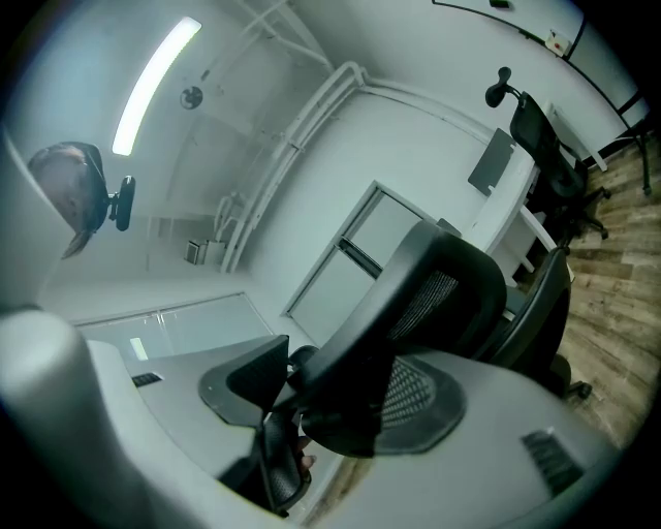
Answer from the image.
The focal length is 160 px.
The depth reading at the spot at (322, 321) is 6.5 feet.
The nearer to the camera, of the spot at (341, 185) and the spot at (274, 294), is the spot at (341, 185).
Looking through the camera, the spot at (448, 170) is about 3.7 feet away.
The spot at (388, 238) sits 5.3 feet from the camera.
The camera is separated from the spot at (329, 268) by 6.2 feet.
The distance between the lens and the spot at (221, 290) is 6.2 feet.
